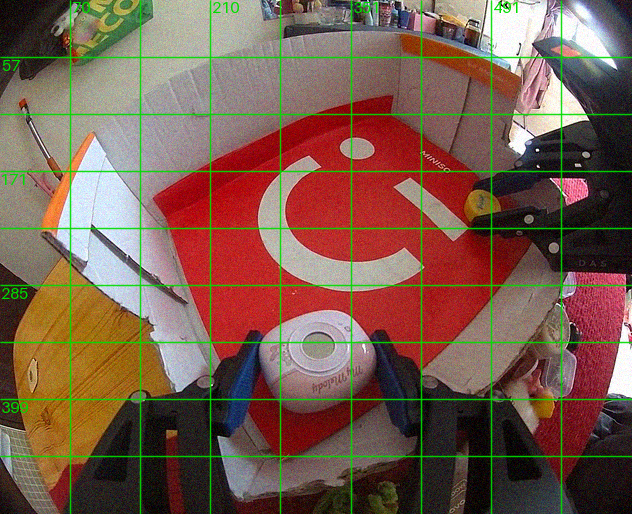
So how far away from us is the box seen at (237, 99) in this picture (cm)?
14.1
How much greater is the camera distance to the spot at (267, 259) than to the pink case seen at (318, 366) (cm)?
6.2
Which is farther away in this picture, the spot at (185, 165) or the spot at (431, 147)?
spot at (431, 147)
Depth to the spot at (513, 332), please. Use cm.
8.7
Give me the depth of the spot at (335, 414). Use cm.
10.8
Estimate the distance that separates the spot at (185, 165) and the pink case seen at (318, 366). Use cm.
17.1
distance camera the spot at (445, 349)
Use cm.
11.9
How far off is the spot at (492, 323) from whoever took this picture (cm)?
10.7
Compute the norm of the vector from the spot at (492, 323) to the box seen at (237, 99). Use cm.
22.6
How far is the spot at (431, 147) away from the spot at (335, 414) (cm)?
24.1
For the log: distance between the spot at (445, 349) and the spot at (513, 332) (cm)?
4.2
